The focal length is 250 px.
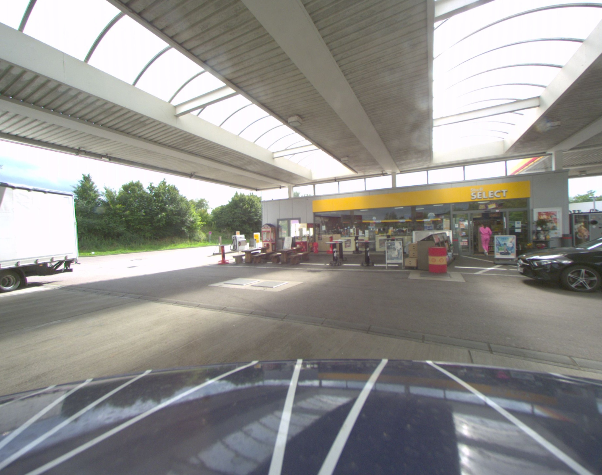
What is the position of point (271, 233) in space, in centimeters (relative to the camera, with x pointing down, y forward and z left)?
(-29, 1818, 218)

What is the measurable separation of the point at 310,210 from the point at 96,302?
12829mm

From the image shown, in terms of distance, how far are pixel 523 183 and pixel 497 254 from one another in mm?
4671

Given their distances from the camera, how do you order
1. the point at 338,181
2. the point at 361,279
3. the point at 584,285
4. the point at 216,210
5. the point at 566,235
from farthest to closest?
the point at 216,210 > the point at 338,181 > the point at 566,235 > the point at 361,279 > the point at 584,285

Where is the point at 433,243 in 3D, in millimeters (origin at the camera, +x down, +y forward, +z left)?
(243, 9723, -5083)

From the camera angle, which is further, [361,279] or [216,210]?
[216,210]

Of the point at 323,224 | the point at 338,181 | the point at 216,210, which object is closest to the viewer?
the point at 338,181

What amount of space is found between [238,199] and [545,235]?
37446mm

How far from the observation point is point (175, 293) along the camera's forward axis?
7.71m

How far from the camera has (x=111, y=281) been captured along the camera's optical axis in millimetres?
10688

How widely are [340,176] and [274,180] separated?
4158 mm

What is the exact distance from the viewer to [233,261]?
16365 millimetres

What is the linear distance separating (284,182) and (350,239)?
228 inches

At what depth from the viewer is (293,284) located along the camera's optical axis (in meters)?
8.48

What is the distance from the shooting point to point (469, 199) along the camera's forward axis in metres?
13.1

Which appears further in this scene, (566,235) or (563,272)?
(566,235)

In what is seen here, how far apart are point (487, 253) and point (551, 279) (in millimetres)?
7321

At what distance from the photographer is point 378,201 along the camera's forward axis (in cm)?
1531

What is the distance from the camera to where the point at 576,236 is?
11.4 meters

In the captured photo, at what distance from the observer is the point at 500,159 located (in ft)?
42.1

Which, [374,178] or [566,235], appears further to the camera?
[374,178]

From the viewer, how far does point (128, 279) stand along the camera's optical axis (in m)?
11.0

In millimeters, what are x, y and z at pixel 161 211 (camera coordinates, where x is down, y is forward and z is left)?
(-3308, 31669, 17653)
